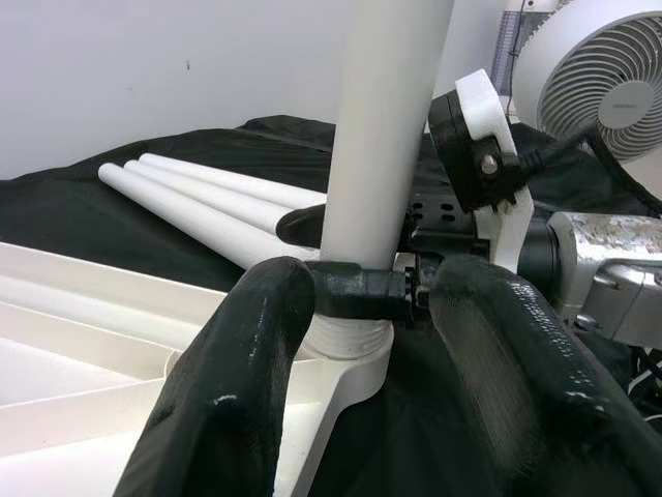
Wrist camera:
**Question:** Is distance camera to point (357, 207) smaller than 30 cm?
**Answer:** yes

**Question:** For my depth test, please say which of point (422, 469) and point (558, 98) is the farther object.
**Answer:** My answer is point (558, 98).

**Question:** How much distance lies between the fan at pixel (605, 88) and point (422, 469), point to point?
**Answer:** Close to 57.1 cm.

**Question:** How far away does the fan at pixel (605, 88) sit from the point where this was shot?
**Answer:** Estimated at 55.2 cm.

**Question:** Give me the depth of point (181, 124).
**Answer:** Looks like 61.2 cm.

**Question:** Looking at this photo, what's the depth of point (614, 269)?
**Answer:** 18.0 cm or so.

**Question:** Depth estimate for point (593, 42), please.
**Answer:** Looks like 51.9 cm.

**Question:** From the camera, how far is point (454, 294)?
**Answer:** Around 8.7 cm.

